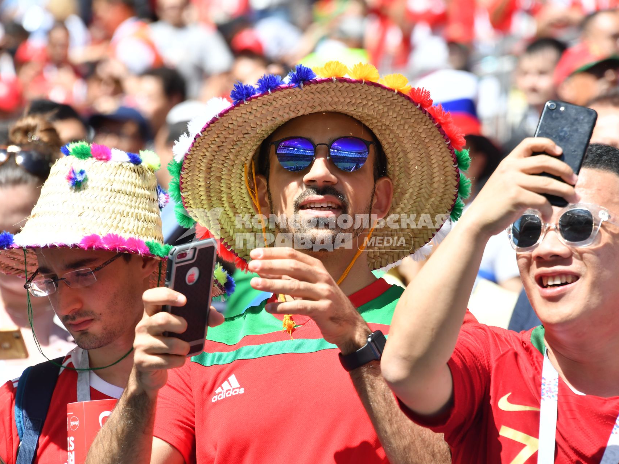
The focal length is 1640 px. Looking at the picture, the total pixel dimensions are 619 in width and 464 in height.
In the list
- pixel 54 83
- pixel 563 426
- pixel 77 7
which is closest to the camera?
pixel 563 426

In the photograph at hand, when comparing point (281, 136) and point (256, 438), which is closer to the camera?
point (256, 438)

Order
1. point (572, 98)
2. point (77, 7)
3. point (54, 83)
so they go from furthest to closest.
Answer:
1. point (77, 7)
2. point (54, 83)
3. point (572, 98)

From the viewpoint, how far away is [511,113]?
1536 centimetres

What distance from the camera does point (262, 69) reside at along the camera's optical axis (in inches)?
621

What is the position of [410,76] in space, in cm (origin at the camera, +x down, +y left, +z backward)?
(-171, -111, -1795)

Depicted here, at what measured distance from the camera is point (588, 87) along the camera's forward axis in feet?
36.7

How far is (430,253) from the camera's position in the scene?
7.57 meters

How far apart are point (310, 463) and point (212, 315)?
2.10 ft

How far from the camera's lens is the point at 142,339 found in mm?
4668

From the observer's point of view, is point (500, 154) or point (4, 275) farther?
point (500, 154)

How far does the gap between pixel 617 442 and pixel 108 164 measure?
9.30ft

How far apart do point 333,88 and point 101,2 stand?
788 inches

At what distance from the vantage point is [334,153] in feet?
20.3

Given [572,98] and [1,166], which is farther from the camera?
[572,98]

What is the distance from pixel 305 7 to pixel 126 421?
64.1 ft

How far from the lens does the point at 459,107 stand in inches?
518

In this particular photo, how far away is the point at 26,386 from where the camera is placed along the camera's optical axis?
630 cm

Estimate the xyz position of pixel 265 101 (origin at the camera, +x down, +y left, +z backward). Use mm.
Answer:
(-494, 168, -6199)

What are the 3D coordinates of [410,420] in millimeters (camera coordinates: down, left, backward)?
(559, -298, -4840)

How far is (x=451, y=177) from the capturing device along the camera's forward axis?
21.5 feet

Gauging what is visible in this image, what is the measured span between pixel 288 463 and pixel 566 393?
3.14 ft

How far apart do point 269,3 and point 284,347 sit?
19078 millimetres
